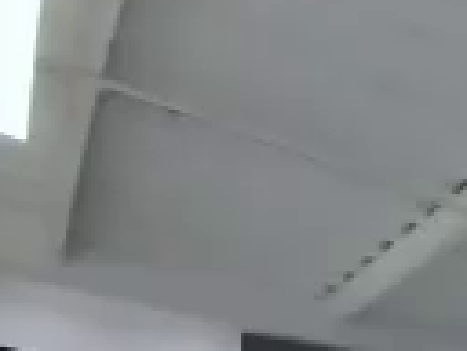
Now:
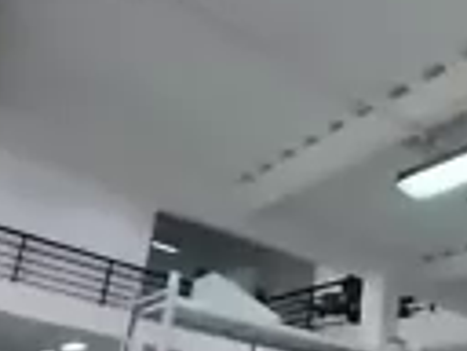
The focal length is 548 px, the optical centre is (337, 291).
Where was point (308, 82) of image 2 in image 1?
[377, 192]
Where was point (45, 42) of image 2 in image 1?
[131, 192]
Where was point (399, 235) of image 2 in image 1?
out of view
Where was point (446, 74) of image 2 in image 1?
out of view
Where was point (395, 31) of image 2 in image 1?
[450, 131]
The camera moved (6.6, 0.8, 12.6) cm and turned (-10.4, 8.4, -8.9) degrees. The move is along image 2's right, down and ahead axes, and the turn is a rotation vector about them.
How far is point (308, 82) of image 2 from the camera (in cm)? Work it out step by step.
Same point in image 1: (377, 192)
Lens distortion: too large to triangulate
Depth ~ 279.8 cm
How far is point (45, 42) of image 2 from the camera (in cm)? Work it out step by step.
Same point in image 1: (131, 192)
Lens distortion: too large to triangulate
Depth ~ 254.9 cm
